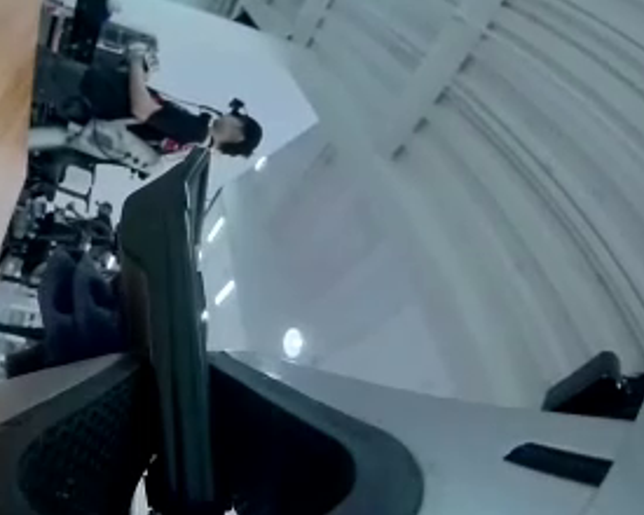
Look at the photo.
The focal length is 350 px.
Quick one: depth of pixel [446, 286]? 199.0 centimetres from the camera.
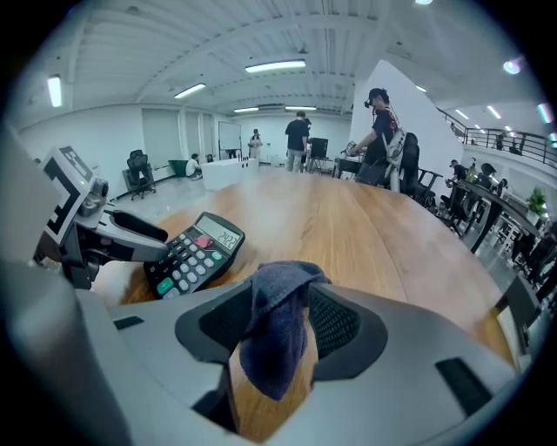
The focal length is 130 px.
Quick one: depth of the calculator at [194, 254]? 16.5 centimetres from the camera.
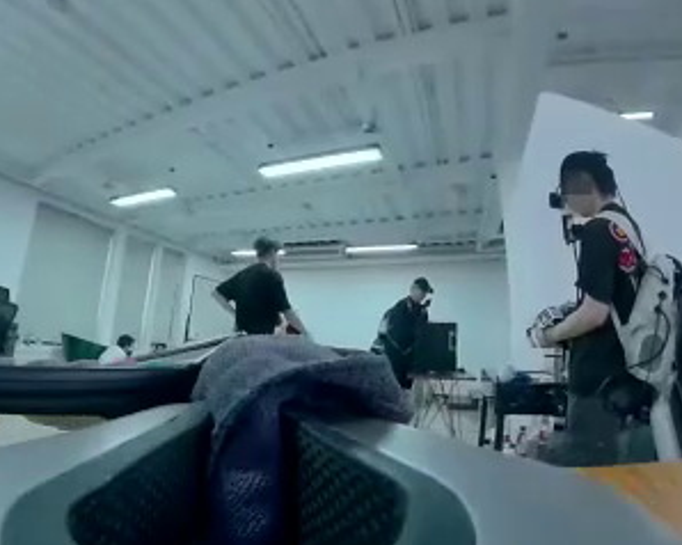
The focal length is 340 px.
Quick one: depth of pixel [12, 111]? 221.2 centimetres from the camera.
